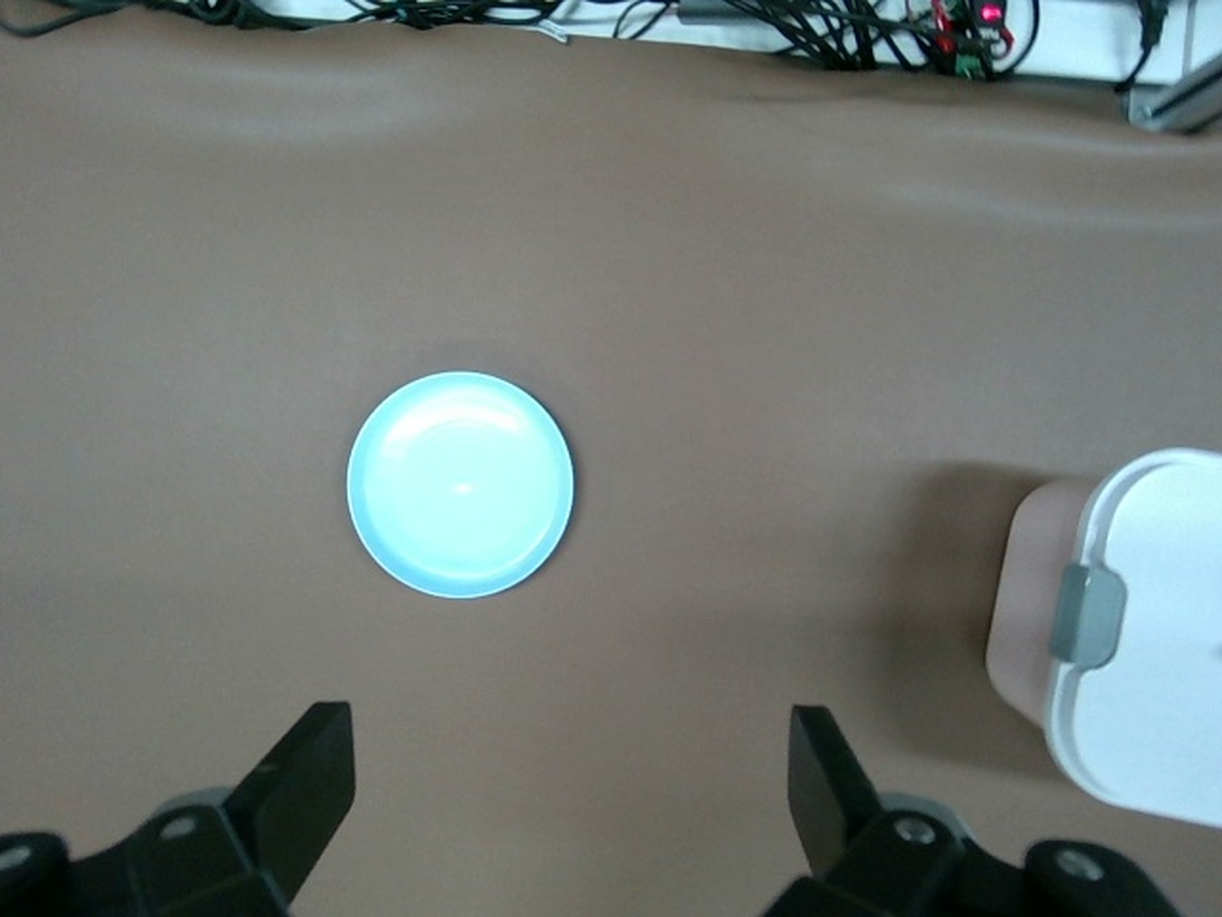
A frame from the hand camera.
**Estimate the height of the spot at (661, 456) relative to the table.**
Around 0.000 meters.

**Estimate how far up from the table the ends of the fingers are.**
Around 0.462 meters.

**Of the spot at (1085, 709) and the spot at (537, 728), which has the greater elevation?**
The spot at (1085, 709).

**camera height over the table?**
Around 0.626 meters.

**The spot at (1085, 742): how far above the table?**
Around 0.155 meters.

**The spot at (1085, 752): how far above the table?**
Around 0.155 meters.

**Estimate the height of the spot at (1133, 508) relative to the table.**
Around 0.155 meters.

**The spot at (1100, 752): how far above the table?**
Around 0.155 meters.

